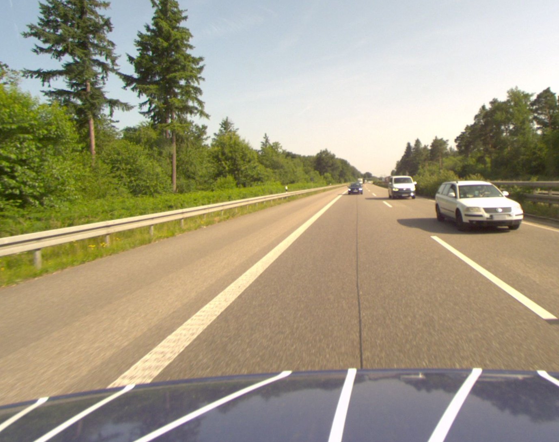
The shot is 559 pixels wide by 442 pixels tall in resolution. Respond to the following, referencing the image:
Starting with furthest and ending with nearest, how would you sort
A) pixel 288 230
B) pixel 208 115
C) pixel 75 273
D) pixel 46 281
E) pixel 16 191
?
pixel 208 115, pixel 288 230, pixel 16 191, pixel 75 273, pixel 46 281

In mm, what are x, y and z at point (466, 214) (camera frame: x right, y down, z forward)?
(6490, -190, 11769)

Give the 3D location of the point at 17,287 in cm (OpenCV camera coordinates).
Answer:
(-432, 107, 754)

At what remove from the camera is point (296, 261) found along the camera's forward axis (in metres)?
8.22

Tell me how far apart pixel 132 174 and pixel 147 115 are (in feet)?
59.5

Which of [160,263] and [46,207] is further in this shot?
[46,207]

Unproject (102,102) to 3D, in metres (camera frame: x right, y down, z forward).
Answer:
(-19.81, -14.03, 46.84)

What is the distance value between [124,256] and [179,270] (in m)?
2.70

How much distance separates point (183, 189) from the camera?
57.6m

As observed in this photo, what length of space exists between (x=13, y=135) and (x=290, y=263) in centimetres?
880

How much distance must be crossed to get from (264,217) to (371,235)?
8134 millimetres

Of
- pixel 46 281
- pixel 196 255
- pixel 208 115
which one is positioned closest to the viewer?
pixel 46 281

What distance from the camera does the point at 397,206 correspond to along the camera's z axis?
70.7 ft

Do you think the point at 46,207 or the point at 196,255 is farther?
the point at 46,207

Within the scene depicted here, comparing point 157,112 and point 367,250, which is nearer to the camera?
point 367,250

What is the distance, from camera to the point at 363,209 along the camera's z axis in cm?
2132

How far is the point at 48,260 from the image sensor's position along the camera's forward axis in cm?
831

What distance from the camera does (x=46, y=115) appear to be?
1254cm

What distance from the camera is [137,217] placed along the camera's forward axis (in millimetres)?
13321

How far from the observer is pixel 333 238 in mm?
10955

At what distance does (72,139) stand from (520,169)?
76602 mm

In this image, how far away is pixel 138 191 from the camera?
40711 millimetres

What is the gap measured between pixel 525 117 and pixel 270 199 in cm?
6903
